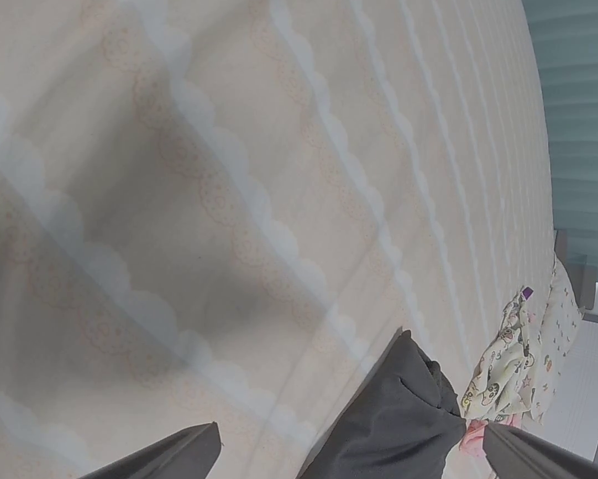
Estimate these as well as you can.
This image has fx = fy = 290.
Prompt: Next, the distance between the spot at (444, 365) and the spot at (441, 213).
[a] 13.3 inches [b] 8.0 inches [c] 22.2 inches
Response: b

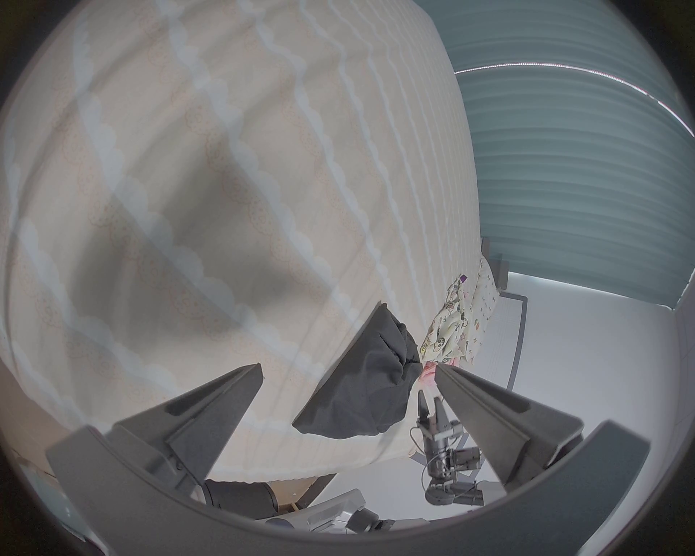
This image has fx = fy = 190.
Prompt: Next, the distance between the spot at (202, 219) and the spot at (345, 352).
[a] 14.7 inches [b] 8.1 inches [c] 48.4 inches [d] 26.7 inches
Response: b

